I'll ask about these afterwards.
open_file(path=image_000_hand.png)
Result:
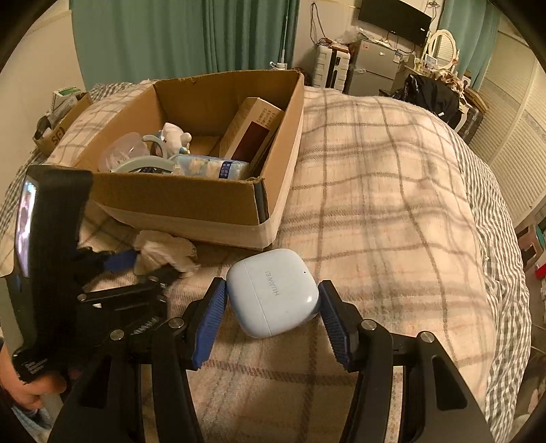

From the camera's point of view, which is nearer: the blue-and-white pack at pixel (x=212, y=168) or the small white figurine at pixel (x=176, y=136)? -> blue-and-white pack
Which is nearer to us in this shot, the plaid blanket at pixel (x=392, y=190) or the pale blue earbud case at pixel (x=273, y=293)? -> pale blue earbud case
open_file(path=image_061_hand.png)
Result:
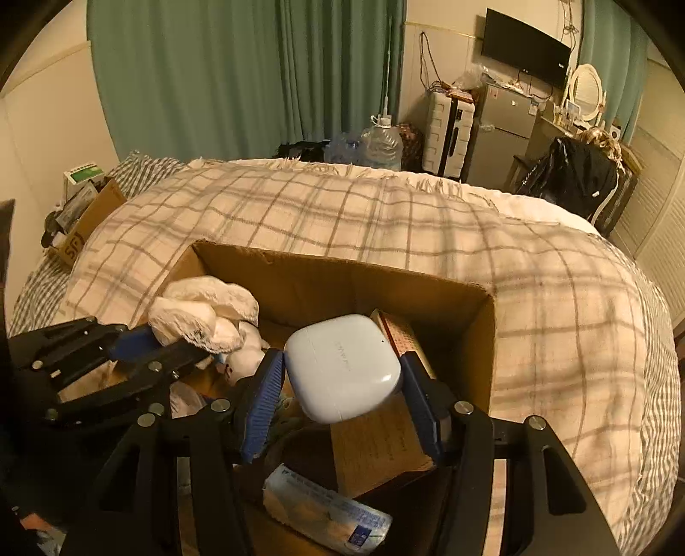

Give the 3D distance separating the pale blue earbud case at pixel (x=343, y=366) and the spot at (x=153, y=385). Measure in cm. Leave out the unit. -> 8.6
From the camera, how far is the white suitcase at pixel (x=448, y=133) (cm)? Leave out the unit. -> 136.9
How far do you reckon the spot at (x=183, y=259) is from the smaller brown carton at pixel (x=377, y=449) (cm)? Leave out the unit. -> 18.5
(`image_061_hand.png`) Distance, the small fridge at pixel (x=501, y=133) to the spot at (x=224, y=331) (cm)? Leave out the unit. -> 188.9
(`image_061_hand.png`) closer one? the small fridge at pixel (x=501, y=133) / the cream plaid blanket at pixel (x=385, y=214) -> cream plaid blanket
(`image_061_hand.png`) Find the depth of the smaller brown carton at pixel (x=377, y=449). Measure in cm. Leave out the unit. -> 12.0
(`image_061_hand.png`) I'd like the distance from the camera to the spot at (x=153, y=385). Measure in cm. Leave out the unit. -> 8.8
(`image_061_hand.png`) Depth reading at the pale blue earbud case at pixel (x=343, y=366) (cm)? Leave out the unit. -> 10.5
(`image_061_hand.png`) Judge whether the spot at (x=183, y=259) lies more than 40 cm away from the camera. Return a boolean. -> false
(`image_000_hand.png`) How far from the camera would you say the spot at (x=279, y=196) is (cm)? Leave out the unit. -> 16.0
